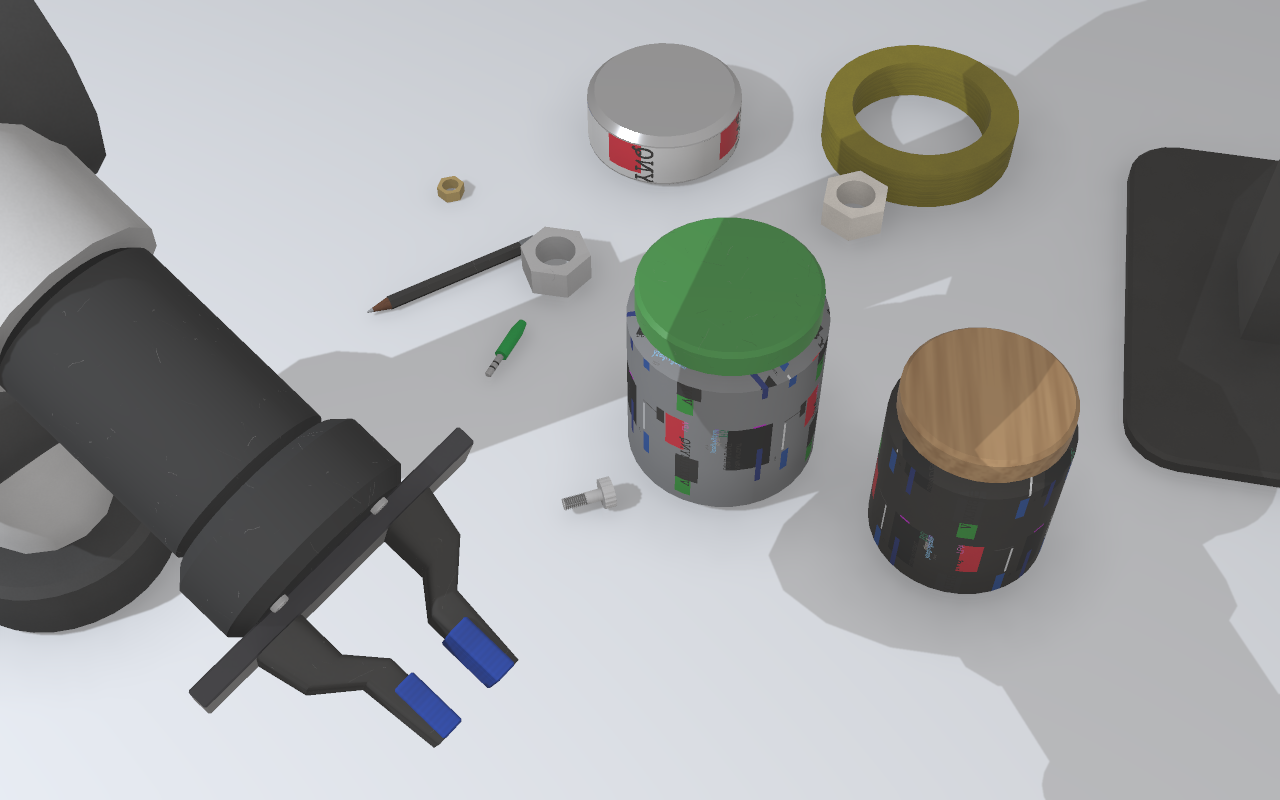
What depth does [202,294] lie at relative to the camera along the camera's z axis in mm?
820

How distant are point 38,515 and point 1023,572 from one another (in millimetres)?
425

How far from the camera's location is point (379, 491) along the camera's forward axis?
15.35 inches

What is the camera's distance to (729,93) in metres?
0.863

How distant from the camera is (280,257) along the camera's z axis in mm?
836

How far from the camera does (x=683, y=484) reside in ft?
2.370

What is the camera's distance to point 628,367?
27.85 inches

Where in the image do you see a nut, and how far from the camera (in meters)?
(854, 193), 0.854 meters

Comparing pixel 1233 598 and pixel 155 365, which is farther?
pixel 1233 598

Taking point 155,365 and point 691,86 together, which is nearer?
point 155,365

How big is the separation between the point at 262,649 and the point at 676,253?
343mm

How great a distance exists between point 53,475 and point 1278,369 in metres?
0.568

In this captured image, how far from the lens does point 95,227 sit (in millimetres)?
388

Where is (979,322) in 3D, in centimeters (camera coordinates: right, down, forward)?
(17.3, -3.9, 80.6)

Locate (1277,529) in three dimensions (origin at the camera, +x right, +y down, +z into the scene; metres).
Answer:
(0.293, 0.059, 0.728)

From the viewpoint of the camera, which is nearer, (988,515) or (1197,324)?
(988,515)

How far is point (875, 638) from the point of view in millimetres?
693

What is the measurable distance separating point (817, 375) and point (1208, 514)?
0.201 meters
